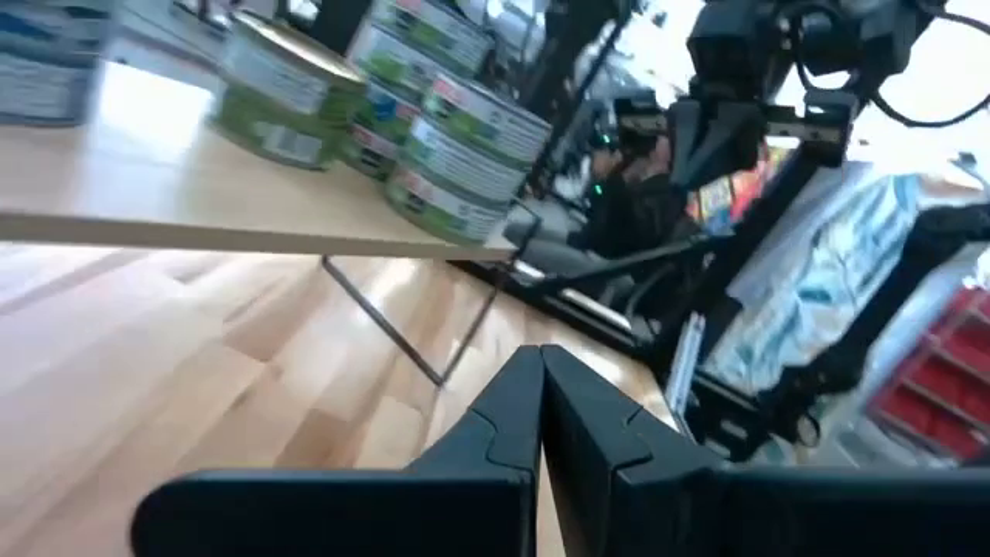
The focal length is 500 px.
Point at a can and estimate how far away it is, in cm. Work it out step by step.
Location: (489, 124)
Opposite edges: (427, 91), (538, 151)
Span in pixels = √((538 − 427)² + (151 − 91)²) = 126 px
Actual span ≈ 8.0 cm
Depth = focal length × actual span / span in pixels = 500 × 8.0 / 126 = 31.7 cm
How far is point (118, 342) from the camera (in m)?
0.316
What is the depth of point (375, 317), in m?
0.503
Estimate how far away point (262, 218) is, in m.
0.231
